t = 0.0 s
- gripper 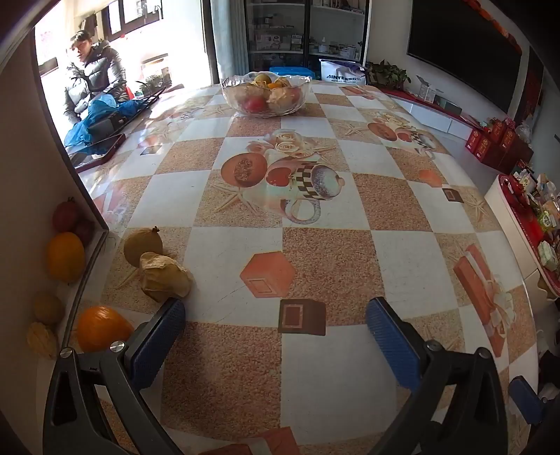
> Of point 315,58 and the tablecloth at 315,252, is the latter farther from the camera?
No
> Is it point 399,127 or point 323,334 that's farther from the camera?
Point 399,127
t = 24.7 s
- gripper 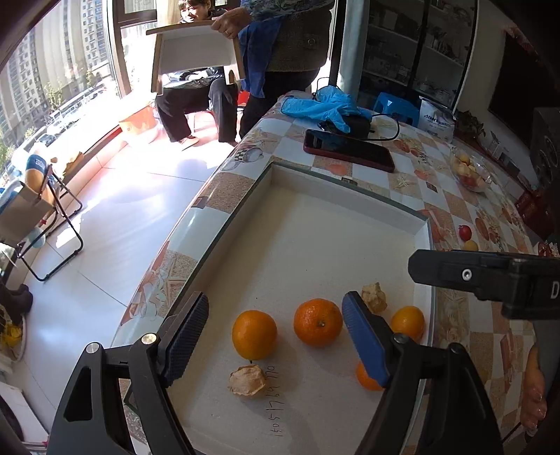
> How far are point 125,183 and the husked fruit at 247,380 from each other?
55.9 in
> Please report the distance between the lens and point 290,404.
5.2 in
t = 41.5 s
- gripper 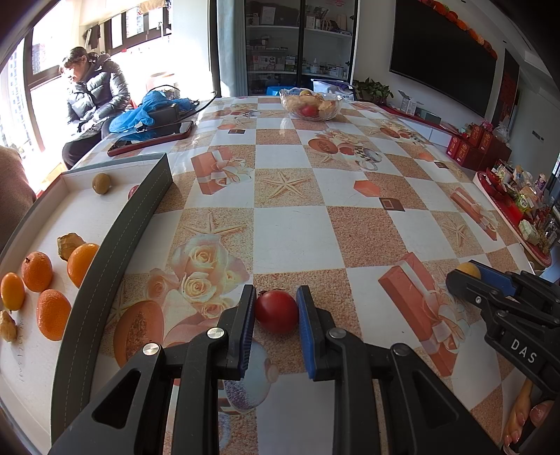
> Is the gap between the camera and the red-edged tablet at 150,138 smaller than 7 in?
No
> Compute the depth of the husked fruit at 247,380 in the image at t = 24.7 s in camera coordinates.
4.9 in
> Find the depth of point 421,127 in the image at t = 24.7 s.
47.7 in
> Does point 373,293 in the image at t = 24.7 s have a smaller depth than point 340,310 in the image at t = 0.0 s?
No
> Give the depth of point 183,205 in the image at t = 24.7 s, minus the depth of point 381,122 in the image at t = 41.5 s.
23.9 in
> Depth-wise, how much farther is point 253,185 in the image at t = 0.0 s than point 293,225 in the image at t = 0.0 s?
0.9 in
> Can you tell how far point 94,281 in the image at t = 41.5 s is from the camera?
3.9 in
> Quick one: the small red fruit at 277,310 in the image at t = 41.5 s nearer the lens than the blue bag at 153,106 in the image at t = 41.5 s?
Yes
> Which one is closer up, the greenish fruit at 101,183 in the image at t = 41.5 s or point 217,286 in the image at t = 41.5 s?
Point 217,286 in the image at t = 41.5 s
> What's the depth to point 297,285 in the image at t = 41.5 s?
5.3 in
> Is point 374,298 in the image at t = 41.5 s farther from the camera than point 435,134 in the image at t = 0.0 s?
No
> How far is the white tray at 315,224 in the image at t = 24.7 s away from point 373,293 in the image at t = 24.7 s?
4.0 in
